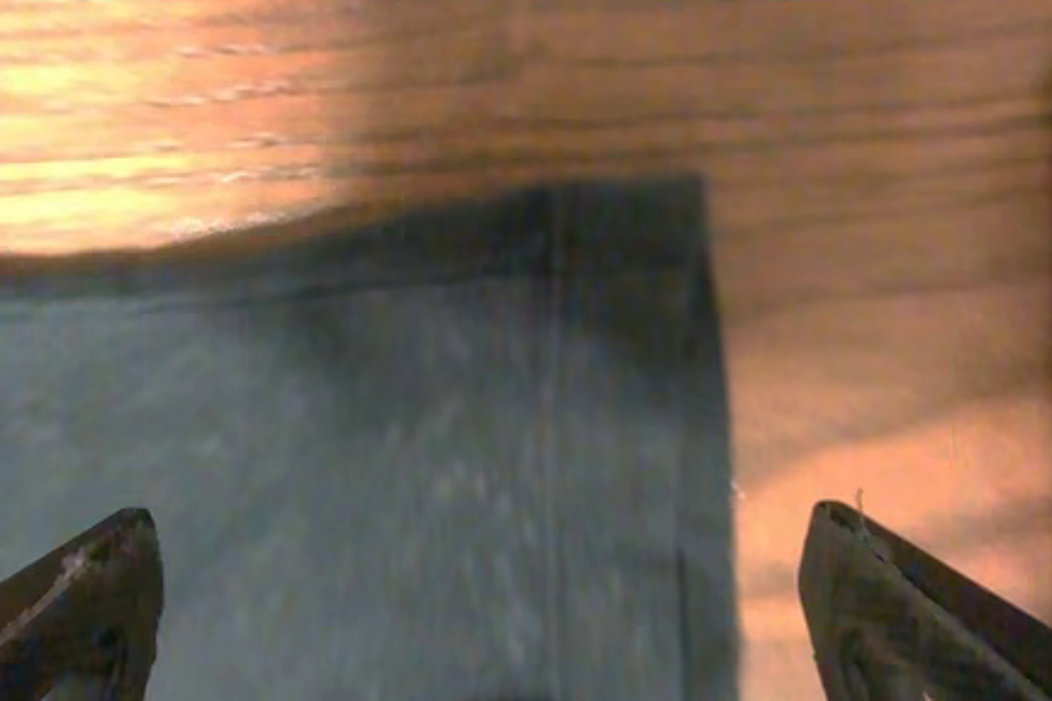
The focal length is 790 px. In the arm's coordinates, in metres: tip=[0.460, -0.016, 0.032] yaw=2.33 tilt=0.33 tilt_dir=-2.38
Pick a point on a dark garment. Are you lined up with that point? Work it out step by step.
Dark garment: pixel (398, 407)
Spot straight below the gripper: (475, 458)
Gap right in the picture ≈ -0.014 m
Gap up in the picture ≈ 0.009 m
Picture right, in the arm's axes = (cos(yaw), sin(yaw)) = (cos(2.33), sin(2.33)) = (-0.688, 0.725)
Picture up, in the arm's axes = (-sin(yaw), cos(yaw)) = (-0.725, -0.688)
Move = gap right × picture right + gap up × picture up = -0.014 × (-0.688, 0.725) + 0.009 × (-0.725, -0.688) = (0.003, -0.016) m
Target = tip + move = (0.460, -0.016) + (0.003, -0.016) = (0.463, -0.032) m
Distance to move = √(0.003² + (-0.016)²) = 0.016 m
Lined up (within 0.02 m)? 0.016 < 0.02, so yes
